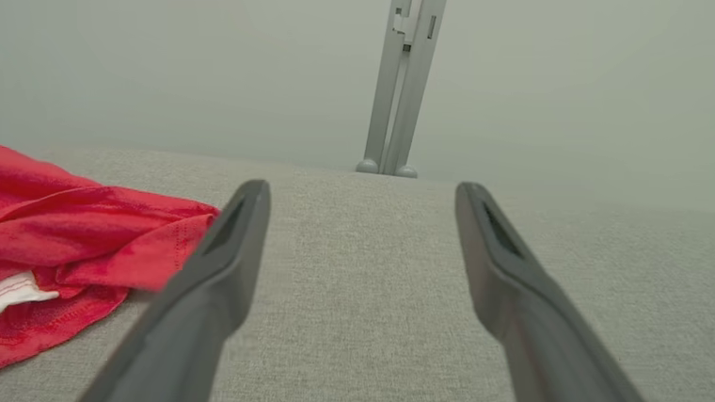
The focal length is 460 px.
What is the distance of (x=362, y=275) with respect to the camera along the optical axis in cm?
33.1

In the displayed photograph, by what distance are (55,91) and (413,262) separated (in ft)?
2.199

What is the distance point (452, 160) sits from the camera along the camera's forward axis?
838 mm

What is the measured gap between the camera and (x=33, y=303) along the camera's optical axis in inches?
9.87

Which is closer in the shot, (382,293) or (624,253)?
(382,293)

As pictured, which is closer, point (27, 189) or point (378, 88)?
point (27, 189)

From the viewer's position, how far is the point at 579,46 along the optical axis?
29.50 inches

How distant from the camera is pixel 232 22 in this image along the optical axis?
2.251 feet

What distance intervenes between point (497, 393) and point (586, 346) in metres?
0.221

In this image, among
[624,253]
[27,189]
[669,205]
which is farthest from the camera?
[669,205]

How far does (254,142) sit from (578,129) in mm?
579

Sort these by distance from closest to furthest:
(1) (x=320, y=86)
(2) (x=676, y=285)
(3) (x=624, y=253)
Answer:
1. (2) (x=676, y=285)
2. (3) (x=624, y=253)
3. (1) (x=320, y=86)

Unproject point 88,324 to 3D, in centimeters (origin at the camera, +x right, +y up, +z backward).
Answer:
(-14.8, -6.8, -25.3)

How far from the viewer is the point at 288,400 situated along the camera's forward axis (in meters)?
0.242

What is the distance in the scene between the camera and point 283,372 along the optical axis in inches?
10.00

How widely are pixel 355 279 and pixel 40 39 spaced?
66.0 centimetres

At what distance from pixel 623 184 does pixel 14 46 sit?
1087 millimetres

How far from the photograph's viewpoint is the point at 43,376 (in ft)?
0.750

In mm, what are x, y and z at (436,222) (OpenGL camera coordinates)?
(71, -19, -415)

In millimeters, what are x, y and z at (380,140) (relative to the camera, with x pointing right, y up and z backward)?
(42, 108, -815)

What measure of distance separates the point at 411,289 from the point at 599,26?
25.41 inches

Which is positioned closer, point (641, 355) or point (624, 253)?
point (641, 355)

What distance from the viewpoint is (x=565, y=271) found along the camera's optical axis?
0.377 meters
